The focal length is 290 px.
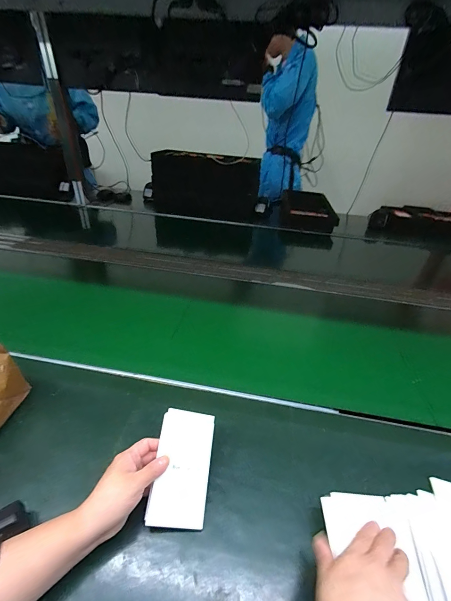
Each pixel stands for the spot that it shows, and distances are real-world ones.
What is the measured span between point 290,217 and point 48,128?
1294mm

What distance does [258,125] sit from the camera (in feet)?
5.350

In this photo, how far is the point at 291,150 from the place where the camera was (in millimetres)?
1687

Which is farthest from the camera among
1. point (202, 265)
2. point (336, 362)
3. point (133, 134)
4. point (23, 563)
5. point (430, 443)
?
point (133, 134)

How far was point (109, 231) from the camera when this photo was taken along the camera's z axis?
1531 mm

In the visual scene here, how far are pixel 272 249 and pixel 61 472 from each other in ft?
4.014

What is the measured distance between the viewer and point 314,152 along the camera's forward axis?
5.938 ft

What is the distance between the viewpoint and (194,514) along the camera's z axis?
32.5 centimetres

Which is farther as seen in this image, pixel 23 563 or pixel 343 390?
pixel 343 390

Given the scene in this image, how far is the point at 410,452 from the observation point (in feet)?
1.365

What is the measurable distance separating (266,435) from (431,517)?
8.28 inches

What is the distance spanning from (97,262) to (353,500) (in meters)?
0.860

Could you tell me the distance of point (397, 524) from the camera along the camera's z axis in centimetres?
31.4

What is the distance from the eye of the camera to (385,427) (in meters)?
0.453

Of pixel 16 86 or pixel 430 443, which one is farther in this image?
pixel 16 86

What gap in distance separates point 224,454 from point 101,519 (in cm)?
17.3

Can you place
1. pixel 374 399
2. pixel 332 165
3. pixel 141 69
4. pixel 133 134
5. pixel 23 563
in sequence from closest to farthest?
pixel 23 563, pixel 374 399, pixel 141 69, pixel 133 134, pixel 332 165

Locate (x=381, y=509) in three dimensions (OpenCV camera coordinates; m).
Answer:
(0.186, 0.249, 0.326)

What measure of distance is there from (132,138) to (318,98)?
992 mm

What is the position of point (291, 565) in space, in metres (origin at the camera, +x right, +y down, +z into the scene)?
(0.074, 0.297, 0.302)

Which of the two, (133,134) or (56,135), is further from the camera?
(56,135)

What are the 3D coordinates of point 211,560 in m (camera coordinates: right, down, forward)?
(-0.015, 0.299, 0.311)

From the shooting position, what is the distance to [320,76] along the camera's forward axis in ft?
4.905
